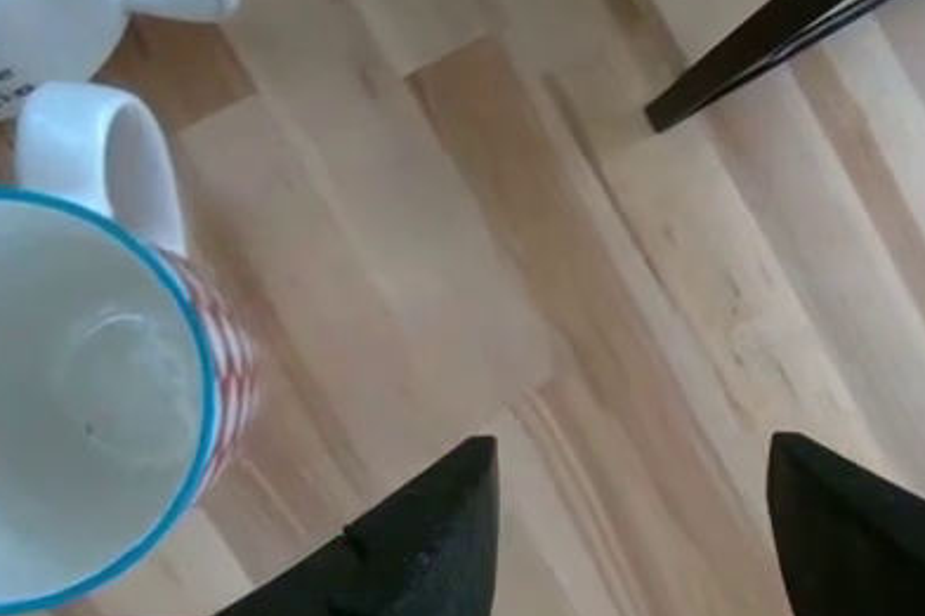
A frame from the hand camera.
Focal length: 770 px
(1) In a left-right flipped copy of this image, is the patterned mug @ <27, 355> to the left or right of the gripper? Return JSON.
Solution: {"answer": "right"}
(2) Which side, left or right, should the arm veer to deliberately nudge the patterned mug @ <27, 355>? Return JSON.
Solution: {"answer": "left"}
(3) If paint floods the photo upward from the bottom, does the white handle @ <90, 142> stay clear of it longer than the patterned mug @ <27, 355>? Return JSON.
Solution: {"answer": "yes"}
